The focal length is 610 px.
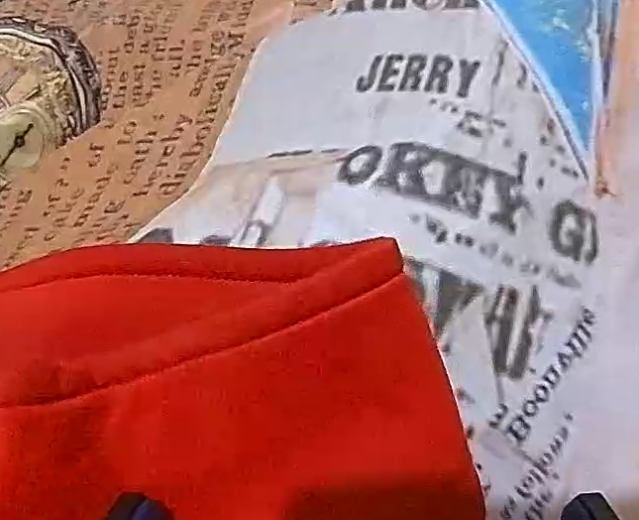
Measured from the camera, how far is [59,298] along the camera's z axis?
0.131 metres

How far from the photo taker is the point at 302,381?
0.114 metres

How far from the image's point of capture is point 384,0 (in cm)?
20.0

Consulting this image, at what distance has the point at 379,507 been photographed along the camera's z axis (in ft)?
0.353

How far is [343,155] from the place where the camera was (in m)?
0.161

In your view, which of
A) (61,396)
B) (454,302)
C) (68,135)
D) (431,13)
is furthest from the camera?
(68,135)

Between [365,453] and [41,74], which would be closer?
[365,453]

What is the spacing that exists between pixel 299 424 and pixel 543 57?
0.430 feet

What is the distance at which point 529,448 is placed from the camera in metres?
0.139

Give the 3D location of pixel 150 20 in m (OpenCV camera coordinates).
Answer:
(-0.078, -0.112, 0.260)

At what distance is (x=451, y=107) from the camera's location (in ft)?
0.531

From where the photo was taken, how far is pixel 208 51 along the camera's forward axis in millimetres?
239

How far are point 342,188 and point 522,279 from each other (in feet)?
0.169

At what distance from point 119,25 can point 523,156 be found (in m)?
0.199

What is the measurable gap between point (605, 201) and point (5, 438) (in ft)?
0.533

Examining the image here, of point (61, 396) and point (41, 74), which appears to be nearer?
point (61, 396)

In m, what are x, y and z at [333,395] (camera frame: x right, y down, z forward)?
(0.003, 0.026, 0.114)

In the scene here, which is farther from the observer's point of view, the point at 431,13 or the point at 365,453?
the point at 431,13

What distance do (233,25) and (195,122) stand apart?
68 millimetres

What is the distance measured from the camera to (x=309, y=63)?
0.192 metres

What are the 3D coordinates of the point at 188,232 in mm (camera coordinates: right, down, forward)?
(-35, -8, 159)

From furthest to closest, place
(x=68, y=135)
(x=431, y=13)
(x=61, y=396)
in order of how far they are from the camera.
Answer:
(x=68, y=135) → (x=431, y=13) → (x=61, y=396)

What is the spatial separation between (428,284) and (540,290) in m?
0.030
